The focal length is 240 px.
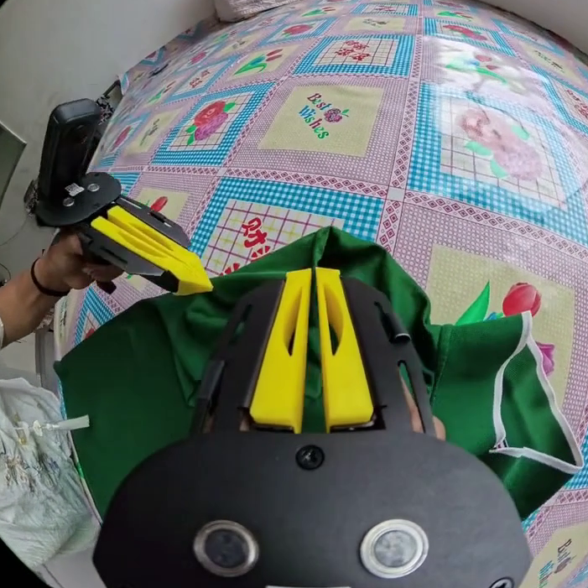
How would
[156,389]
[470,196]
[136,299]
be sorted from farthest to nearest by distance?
[136,299] > [156,389] > [470,196]

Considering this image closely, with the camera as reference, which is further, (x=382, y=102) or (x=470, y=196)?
(x=382, y=102)

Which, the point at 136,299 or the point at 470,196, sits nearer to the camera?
the point at 470,196

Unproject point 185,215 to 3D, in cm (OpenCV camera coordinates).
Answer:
(-16.4, -11.3, 32.0)

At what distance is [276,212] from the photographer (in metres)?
0.263

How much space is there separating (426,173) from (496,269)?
128 mm

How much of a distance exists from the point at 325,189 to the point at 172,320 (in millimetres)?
228

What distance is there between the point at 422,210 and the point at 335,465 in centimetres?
23.3

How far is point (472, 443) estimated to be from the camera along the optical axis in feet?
0.420

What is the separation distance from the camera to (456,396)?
0.483ft

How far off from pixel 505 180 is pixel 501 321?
175 mm

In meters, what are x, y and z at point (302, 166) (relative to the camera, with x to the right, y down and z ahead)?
(0.009, -0.159, 0.268)

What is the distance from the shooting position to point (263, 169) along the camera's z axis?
0.950 ft

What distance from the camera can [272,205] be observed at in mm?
267

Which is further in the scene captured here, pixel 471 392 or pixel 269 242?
pixel 269 242

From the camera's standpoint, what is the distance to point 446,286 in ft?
0.592

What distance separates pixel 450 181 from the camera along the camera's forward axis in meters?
0.199

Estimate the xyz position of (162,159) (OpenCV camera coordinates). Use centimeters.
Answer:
(-28.5, -27.5, 40.5)

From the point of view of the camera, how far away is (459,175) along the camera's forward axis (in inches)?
7.74

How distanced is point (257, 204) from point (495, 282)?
0.903 ft

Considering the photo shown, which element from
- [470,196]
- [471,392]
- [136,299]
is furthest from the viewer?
[136,299]

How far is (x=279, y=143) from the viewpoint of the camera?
11.57 inches

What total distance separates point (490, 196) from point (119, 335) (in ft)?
1.657
